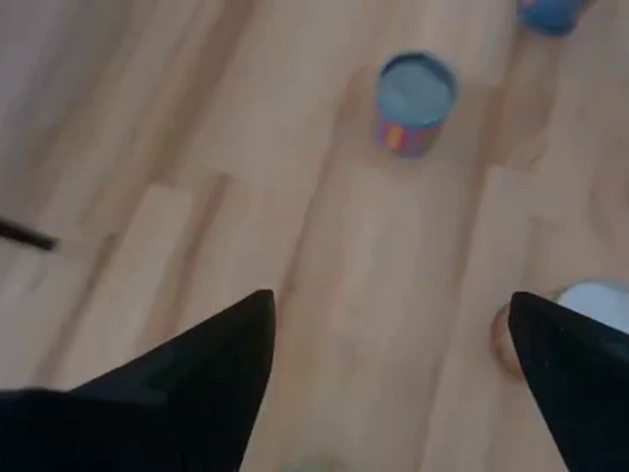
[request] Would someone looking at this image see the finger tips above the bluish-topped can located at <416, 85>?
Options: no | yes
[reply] no
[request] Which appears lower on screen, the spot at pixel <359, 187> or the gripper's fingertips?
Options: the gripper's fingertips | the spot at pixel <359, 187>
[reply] the gripper's fingertips
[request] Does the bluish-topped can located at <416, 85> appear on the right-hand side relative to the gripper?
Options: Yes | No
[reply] Yes
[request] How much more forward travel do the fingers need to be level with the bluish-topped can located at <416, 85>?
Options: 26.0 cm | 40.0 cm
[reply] 26.0 cm
